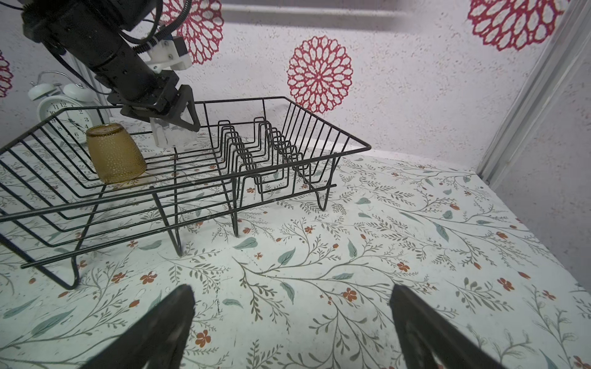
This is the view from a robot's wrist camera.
Give the depth of the point at (174,106) relative to the camera.

0.311m

Does the gap between the lens and the point at (109,65) exceed 0.14m? Answer yes or no.

yes

Camera-to-point at (385,102) range?

0.531m

Work out how far the point at (364,334) is from the point at (385,102).

0.490m

What's the range from the camera to the point at (445,212)?

0.379m

Answer this for the image: the point at (364,334) closer to the camera than the point at (420,251)? Answer yes or no.

yes

I'd like the distance from the camera to the point at (171,323).

0.080m

how far is it the point at (174,106) to the point at (445,212)

0.490m

